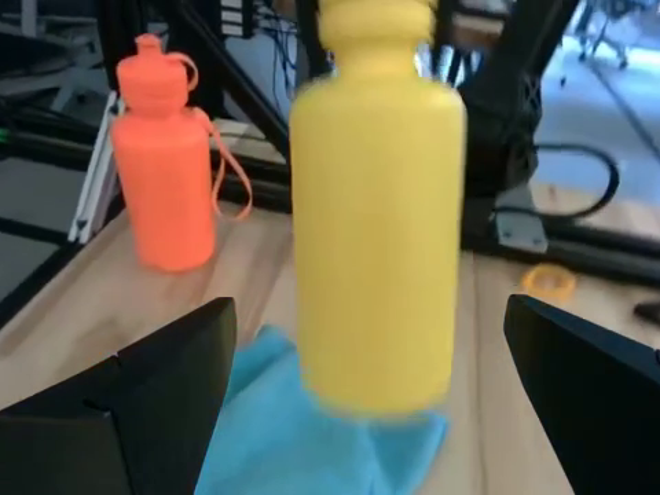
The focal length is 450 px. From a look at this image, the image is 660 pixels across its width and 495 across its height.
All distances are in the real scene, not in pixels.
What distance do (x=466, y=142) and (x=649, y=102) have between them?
392.0cm

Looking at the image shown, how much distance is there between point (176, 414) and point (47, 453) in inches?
1.17

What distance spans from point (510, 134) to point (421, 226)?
0.264 metres

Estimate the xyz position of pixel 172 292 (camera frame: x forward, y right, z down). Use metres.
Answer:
(0.396, -0.138, 0.039)

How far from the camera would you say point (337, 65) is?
0.165 meters

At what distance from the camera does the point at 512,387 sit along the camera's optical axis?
352 millimetres

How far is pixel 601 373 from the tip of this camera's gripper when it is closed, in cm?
4.8

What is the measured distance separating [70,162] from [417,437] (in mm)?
485

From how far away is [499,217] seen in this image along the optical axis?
488mm

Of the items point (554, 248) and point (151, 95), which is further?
point (554, 248)

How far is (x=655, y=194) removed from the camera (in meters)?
2.277

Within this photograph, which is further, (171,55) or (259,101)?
(259,101)

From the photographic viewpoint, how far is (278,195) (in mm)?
498

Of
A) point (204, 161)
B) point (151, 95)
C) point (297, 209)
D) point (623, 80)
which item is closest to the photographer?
point (297, 209)

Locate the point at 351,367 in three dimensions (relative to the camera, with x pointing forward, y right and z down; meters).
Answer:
(0.180, 0.009, 0.048)

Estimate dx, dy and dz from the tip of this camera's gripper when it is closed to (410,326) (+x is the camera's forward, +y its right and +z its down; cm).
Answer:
(6.5, 1.9, 1.3)

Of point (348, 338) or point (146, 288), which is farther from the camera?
point (146, 288)

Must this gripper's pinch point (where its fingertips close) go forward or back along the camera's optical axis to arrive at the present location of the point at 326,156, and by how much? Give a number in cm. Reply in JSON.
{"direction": "forward", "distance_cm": 4.9}

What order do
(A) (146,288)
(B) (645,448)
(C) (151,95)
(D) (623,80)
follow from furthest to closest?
(D) (623,80)
(A) (146,288)
(C) (151,95)
(B) (645,448)

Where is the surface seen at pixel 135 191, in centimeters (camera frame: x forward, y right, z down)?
(35.7, -15.4, -4.4)

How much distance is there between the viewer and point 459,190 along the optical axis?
0.174 metres

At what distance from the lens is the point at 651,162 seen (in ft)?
8.375

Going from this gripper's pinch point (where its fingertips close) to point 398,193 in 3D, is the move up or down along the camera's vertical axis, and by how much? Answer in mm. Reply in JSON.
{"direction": "up", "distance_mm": 37}

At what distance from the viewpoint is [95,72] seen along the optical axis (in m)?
2.519

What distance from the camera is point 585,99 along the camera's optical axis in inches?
128.23

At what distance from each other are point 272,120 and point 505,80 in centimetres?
21.4

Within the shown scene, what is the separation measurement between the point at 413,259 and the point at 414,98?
5.7cm
